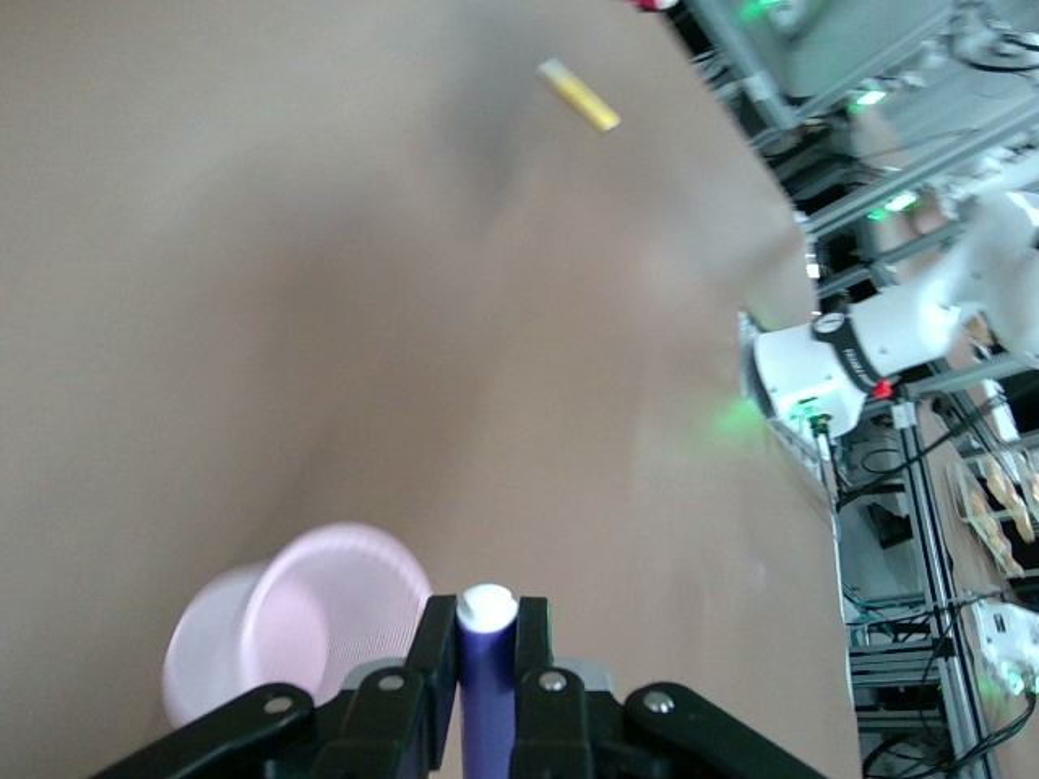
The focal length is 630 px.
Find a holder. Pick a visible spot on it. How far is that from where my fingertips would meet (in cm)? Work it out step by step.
Where the fingertips would meet: at (484, 634), depth ≈ 16.4 cm
Holder: at (301, 641), depth ≈ 33.3 cm
Ahead = object depth - fingertip depth = 33.3 - 16.4 = 16.9 cm
Right of the fingertips ≈ -10.9 cm
Down from the fingertips ≈ 6.8 cm
Total distance = √(ahead² + right² + down²) = √(16.9² + (-10.9)² + 6.8²) = 21.2 cm
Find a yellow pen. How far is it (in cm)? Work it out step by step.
Location: (577, 93)
Edges: (543, 63), (612, 127)
Size in the image = √((612 - 543)² + (127 - 63)²) = 94 px
Real size ≈ 13.3 cm
Distance from the camera = focal length × real size / size in the image = 630 × 13.3 / 94 = 89.1 cm
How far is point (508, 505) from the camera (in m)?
0.50
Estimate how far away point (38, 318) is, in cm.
31.7
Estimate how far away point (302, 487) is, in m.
0.38
